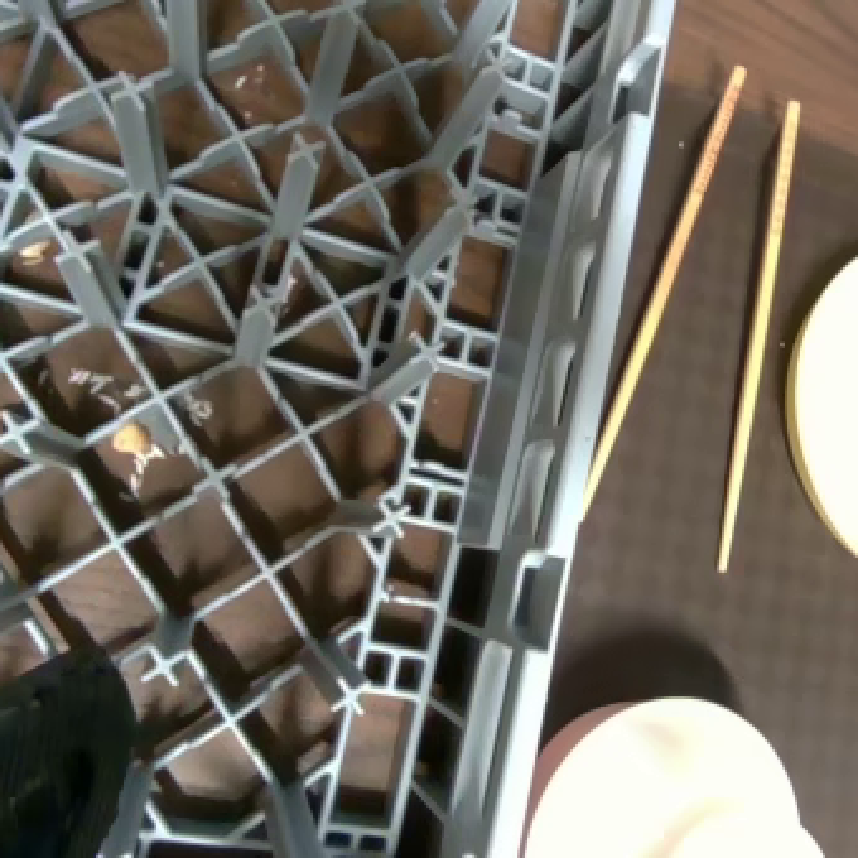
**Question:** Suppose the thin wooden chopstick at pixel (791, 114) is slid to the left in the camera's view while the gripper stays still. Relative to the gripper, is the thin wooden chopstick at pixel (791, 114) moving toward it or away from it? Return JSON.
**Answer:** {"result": "toward it"}

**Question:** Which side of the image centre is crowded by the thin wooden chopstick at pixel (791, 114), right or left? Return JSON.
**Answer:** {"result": "right"}

